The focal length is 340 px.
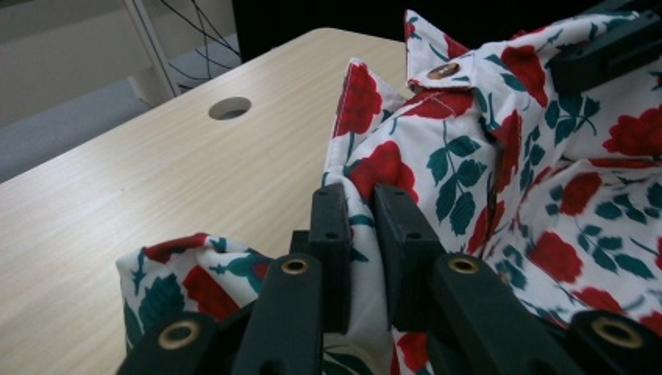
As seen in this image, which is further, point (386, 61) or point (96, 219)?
point (386, 61)

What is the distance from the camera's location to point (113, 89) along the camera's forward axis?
6.870ft

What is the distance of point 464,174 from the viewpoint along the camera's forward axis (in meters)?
0.139

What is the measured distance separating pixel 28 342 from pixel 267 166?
0.198 m

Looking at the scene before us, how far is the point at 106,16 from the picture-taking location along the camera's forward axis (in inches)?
47.42

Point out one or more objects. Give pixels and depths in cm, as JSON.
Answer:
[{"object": "rose cloth", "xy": [469, 157], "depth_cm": 13.9}]

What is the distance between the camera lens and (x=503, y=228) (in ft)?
0.623

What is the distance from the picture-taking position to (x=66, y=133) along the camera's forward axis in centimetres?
177.0

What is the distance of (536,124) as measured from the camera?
17.0cm

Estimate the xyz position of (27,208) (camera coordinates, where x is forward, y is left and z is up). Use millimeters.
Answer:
(295, 266, -18)

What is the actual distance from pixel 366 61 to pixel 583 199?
1.016 feet

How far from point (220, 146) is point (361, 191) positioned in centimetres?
25.7

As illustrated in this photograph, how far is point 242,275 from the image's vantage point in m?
0.093

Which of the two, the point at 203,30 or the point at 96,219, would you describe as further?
the point at 203,30

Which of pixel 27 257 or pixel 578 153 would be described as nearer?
pixel 578 153

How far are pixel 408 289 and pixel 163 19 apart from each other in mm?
1616

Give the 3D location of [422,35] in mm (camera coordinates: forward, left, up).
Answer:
(163, -44, 74)

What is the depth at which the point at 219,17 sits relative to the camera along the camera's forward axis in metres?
1.531
